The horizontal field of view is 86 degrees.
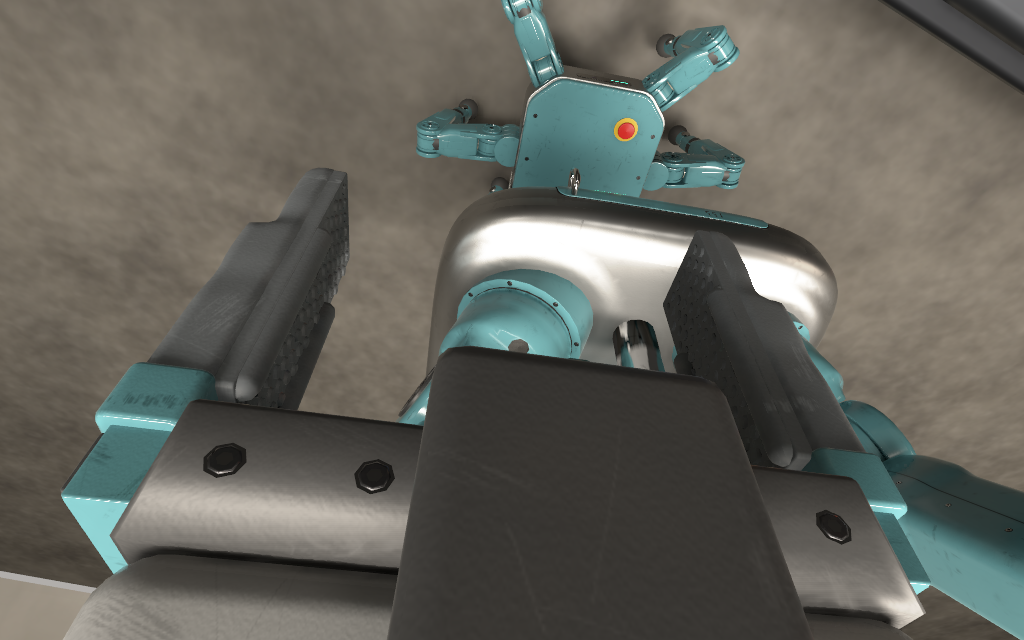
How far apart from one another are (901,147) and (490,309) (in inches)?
53.60

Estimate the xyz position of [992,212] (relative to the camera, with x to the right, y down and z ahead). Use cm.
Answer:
(131.2, -29.4, 149.9)

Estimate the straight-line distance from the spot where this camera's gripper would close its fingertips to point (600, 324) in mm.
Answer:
518

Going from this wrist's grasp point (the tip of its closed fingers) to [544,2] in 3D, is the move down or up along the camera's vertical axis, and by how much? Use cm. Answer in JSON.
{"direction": "up", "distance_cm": 66.4}

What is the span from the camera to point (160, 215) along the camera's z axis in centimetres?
155.4

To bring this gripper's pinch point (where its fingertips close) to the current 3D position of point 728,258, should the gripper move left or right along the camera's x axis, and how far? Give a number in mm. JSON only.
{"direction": "right", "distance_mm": 54}

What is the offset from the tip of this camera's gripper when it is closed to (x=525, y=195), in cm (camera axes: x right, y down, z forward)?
(1.3, -11.6, 45.0)

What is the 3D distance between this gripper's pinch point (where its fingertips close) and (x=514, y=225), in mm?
439

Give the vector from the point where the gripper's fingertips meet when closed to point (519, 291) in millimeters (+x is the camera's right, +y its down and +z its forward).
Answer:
(6, -9, 437)

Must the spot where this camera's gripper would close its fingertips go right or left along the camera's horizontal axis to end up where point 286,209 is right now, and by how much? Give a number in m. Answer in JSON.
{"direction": "left", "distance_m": 0.054}

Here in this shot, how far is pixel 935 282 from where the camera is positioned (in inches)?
65.28

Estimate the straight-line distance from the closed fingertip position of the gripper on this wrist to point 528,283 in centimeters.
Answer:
43.3

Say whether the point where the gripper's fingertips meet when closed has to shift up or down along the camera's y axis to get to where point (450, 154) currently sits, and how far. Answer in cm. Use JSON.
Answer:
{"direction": "up", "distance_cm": 32.6}

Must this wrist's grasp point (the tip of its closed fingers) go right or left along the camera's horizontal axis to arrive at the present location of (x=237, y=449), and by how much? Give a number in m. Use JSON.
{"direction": "left", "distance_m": 0.035}

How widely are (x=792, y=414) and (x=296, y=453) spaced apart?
0.285ft

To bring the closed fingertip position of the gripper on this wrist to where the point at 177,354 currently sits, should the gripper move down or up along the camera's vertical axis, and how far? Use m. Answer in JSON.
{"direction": "down", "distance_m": 0.027}

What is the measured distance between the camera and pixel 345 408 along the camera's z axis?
2.101m

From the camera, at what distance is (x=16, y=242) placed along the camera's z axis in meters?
1.623

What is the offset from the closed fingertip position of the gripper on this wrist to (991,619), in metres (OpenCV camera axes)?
(0.325, 0.226, 0.217)

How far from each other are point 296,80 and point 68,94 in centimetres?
56.8
